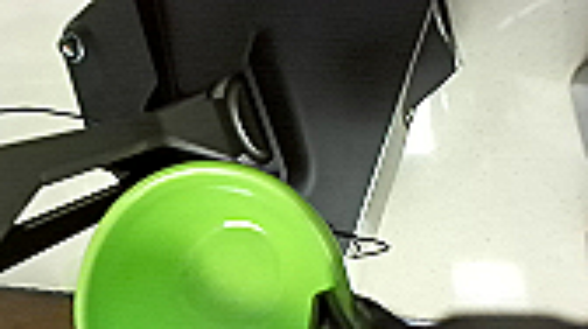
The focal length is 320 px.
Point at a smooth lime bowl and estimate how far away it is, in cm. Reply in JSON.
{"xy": [211, 257], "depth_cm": 17.9}
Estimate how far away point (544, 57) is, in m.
0.567
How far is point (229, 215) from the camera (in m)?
0.174
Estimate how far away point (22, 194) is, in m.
0.197
